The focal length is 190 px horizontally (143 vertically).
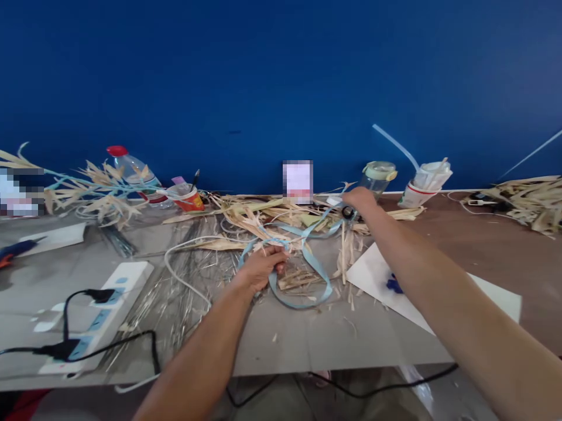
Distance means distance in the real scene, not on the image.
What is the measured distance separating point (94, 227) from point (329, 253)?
1.964 ft

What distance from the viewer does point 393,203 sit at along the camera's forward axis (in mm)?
563

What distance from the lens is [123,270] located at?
14.07 inches

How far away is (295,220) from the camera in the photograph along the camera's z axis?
0.489m

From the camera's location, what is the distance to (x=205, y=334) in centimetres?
25.4

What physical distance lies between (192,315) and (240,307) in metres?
0.102

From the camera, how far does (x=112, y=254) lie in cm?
42.3

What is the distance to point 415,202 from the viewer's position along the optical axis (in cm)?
49.8

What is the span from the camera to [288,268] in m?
0.384

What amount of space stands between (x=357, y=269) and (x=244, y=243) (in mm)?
246

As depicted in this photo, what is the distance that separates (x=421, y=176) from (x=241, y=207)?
17.35 inches

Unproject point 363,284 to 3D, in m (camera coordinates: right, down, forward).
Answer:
(0.157, 0.186, 0.353)

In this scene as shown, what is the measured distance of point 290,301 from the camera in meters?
0.328

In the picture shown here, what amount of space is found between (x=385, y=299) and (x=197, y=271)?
36.3cm

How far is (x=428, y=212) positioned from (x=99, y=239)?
85.3 centimetres

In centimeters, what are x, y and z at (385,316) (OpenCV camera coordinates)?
(17.4, 23.5, 30.8)

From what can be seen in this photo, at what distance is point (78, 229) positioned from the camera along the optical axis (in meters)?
0.471

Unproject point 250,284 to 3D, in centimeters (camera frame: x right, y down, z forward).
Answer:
(-4.9, 15.7, 29.7)
